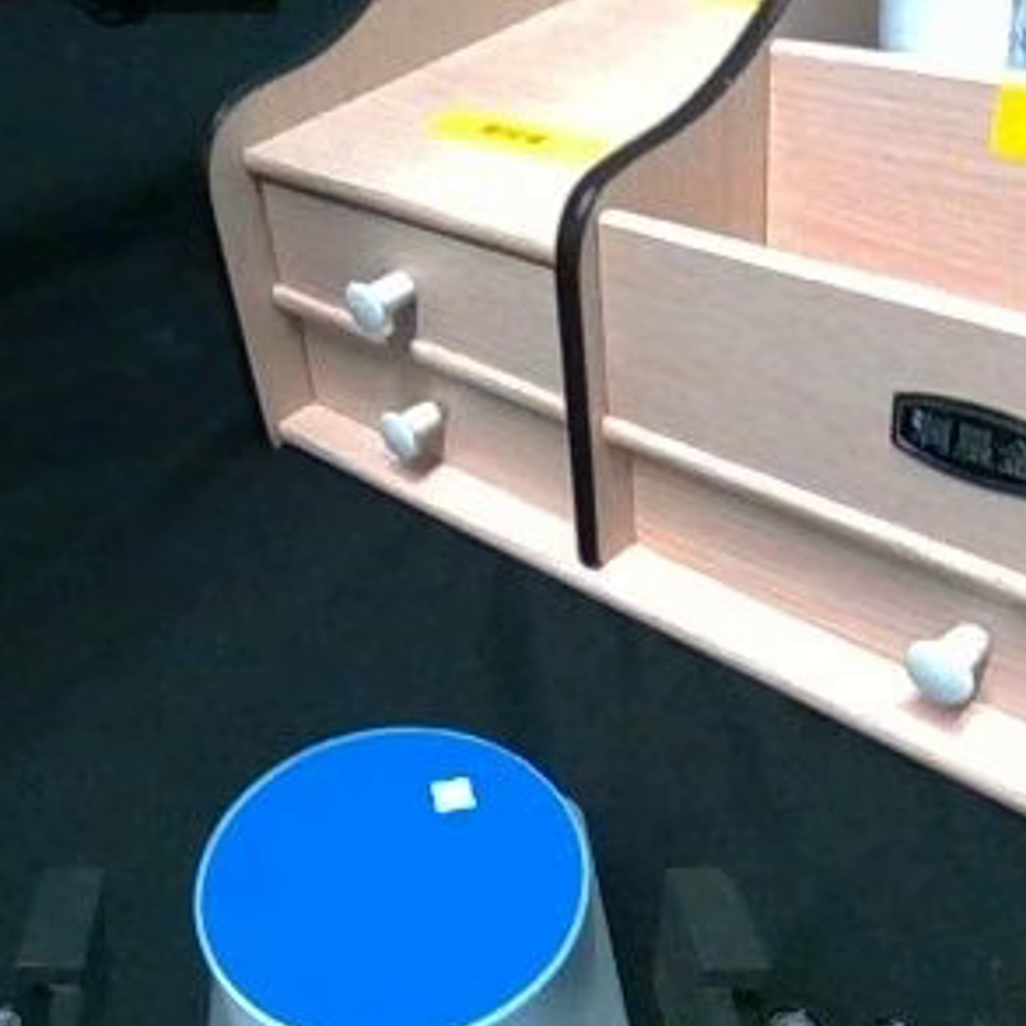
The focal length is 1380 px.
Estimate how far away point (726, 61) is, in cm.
28.2
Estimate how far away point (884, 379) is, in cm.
23.0
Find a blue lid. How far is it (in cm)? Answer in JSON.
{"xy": [393, 887], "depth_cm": 18.6}
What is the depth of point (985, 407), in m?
0.22
